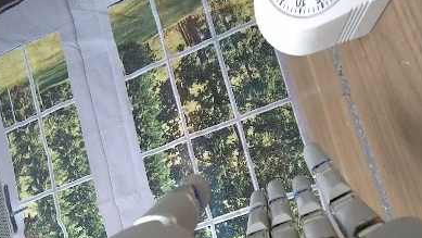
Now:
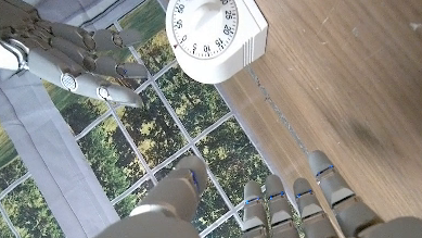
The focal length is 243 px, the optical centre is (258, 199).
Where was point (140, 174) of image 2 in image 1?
[177, 135]
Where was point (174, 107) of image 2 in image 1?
[230, 74]
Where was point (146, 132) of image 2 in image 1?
[195, 93]
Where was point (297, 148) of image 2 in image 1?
[363, 165]
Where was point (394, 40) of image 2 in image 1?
out of view
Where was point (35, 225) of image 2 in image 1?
[66, 152]
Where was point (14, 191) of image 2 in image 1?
[56, 113]
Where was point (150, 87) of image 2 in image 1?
[211, 46]
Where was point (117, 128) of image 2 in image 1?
[167, 80]
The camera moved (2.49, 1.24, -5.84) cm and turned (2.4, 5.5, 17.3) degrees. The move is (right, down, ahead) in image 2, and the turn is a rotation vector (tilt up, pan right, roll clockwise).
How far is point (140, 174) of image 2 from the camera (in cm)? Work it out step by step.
In image 1: (177, 135)
Lens distortion: small, but non-square pixels can throw off triangulation
Estimated depth ≈ 64.4 cm
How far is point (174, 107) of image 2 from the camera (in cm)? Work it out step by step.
In image 1: (230, 74)
Lens distortion: small, but non-square pixels can throw off triangulation
Estimated depth ≈ 65.1 cm
